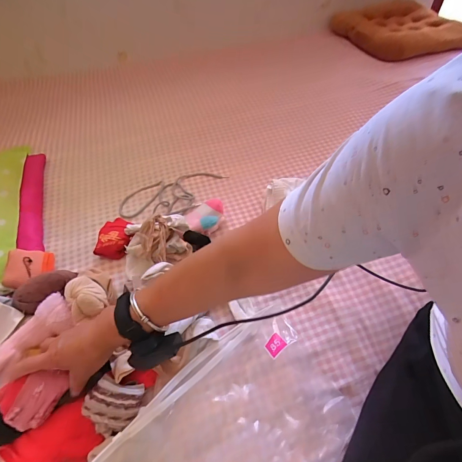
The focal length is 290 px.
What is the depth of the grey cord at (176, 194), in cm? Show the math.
Opposite edges: (119, 205), (227, 177)
Physical size ~ 27.3 cm
Size in pixels = sqrt((227 - 119)**2 + (205 - 177)**2) = 112 px
Distance = focal length * physical size / size in pixels = 290 * 27.3 / 112 = 70.7 cm
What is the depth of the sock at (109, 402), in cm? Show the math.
Opposite edges: (142, 384), (98, 433)
Physical size ~ 9.3 cm
Size in pixels = sqrt((142 - 98)**2 + (433 - 384)**2) = 66 px
Distance = focal length * physical size / size in pixels = 290 * 9.3 / 66 = 40.9 cm
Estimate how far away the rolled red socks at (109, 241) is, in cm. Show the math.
Opposite edges: (119, 217), (107, 259)
Physical size ~ 9.4 cm
Size in pixels = sqrt((119 - 107)**2 + (259 - 217)**2) = 44 px
Distance = focal length * physical size / size in pixels = 290 * 9.4 / 44 = 62.0 cm
